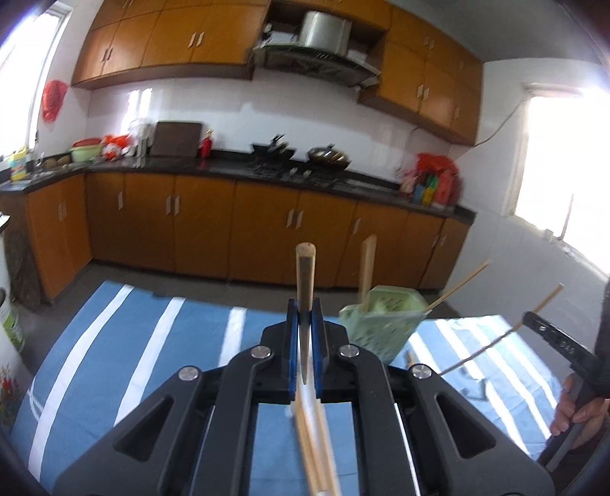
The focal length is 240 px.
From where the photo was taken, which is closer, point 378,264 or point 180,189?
point 180,189

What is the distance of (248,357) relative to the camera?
0.07 metres

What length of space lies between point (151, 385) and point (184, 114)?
76.67 inches

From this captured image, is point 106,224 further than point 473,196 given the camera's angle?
No

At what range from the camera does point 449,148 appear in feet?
6.43

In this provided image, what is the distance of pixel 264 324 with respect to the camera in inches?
17.32

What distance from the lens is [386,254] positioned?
167.7 cm

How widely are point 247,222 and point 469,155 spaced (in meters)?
2.09

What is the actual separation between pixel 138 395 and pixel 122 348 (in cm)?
9.8

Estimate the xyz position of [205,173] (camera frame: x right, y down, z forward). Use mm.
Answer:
(-573, -438, 1224)

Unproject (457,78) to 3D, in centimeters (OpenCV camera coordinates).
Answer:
(135.6, -150.7, 131.6)

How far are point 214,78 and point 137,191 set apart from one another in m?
1.09

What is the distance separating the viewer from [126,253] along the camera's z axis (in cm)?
131.7

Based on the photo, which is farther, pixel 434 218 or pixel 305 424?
pixel 434 218

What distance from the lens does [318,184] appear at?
141.5 centimetres

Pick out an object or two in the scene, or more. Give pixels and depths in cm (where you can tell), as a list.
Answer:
- green slotted holder (381,328): 32.5 cm
- flat wooden utensil (369,263)
- blue striped cloth (134,343): 29.8 cm

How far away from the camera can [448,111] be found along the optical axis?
1.45 m

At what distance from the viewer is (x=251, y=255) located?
4.920 ft
